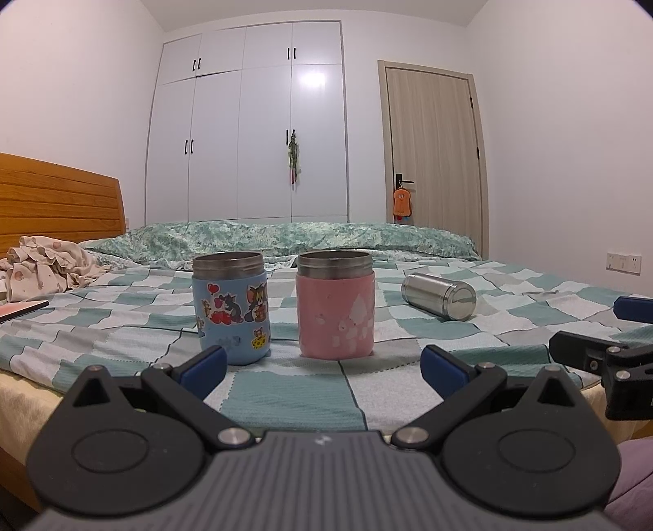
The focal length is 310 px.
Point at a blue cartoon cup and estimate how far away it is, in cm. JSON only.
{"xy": [229, 282], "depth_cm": 28.7}
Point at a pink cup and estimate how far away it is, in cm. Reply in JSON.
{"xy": [334, 281], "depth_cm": 28.5}
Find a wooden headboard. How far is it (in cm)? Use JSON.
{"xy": [87, 194], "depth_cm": 142.0}
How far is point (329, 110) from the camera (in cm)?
223.2
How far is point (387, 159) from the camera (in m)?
2.300
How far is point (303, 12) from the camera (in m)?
2.085
